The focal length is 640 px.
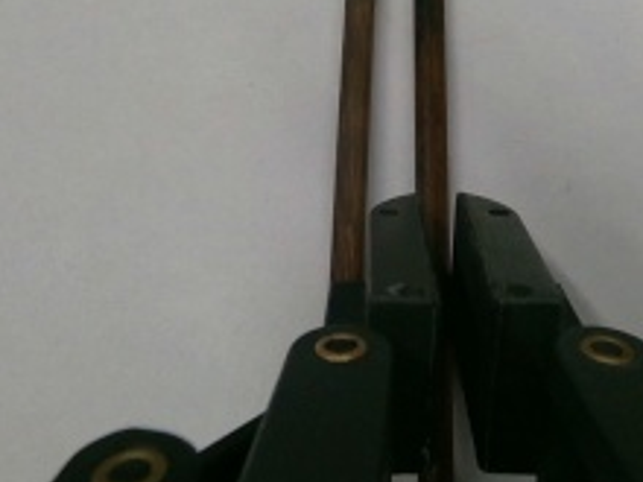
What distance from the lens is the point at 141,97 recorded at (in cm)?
13.4

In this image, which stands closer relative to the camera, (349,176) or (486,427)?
(486,427)

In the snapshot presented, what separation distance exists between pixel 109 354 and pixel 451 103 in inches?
3.08

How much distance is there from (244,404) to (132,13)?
91 millimetres

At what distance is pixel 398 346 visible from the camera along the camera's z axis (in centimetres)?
7.1

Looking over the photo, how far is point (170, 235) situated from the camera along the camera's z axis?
121 mm

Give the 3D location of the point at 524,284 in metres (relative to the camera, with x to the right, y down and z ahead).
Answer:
(0.023, 0.005, 0.071)

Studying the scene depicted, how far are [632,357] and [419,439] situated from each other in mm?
25

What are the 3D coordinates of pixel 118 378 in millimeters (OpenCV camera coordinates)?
(-34, 23, 112)

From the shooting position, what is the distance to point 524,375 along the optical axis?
70 millimetres

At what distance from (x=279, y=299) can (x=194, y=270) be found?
0.017 metres

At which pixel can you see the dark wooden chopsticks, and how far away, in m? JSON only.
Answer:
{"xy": [358, 36], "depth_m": 0.131}

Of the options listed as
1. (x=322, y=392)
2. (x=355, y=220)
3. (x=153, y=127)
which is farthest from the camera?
(x=153, y=127)

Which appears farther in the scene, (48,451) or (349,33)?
(349,33)

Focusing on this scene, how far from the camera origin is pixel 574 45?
125 mm

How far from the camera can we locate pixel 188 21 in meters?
0.141

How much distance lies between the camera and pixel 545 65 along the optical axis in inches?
4.88

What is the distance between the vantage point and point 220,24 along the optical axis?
0.457 ft
